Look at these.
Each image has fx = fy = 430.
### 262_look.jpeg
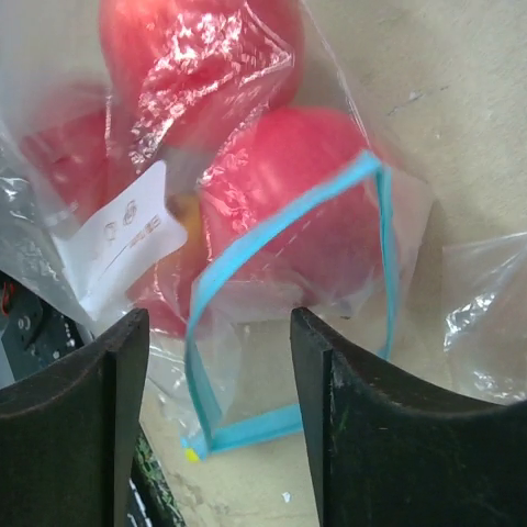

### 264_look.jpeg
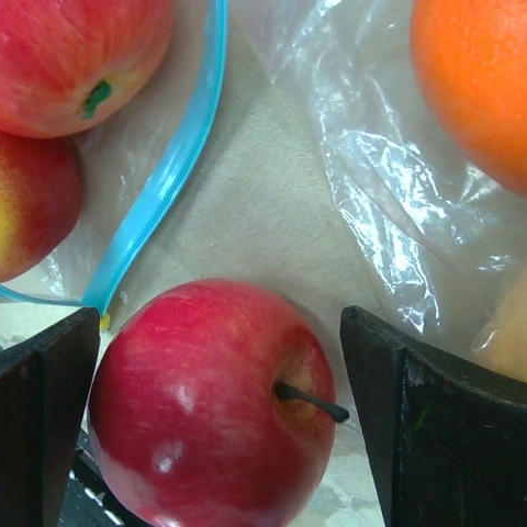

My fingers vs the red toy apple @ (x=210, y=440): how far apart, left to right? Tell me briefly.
I'd say 0.002 meters left.
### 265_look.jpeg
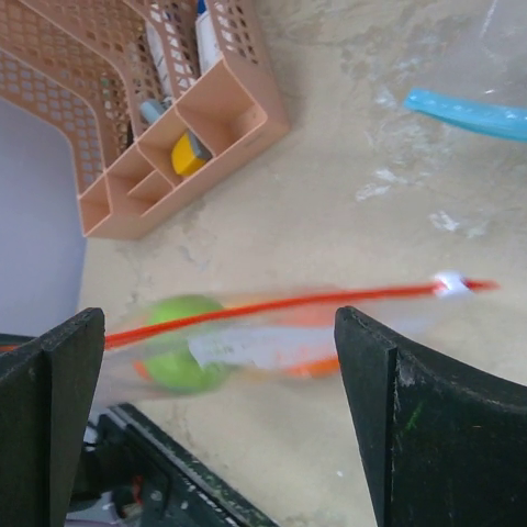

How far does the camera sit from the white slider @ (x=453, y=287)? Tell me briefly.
0.358 meters or so.
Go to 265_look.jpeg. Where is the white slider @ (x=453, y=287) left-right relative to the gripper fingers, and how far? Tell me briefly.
It comes to 0.195 meters right.
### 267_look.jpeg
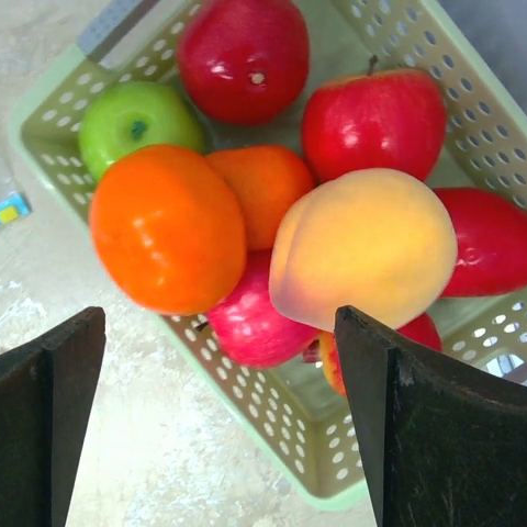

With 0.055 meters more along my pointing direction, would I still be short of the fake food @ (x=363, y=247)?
no
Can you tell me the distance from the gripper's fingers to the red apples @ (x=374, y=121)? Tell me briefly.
About 0.137 meters.
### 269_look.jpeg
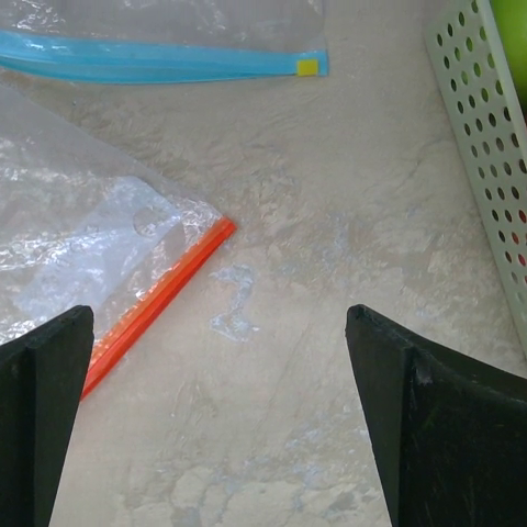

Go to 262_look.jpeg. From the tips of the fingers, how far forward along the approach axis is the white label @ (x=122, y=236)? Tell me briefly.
Estimated 0.030 meters.
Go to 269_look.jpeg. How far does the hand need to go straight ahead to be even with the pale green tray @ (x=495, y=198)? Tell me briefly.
Roughly 0.126 meters ahead of the tips.
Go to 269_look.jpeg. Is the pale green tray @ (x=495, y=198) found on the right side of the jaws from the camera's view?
yes
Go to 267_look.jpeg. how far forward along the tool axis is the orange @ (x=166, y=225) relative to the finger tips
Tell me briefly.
I'd say 0.048 meters.
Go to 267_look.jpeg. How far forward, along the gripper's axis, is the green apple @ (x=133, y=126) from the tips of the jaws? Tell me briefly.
0.131 meters.
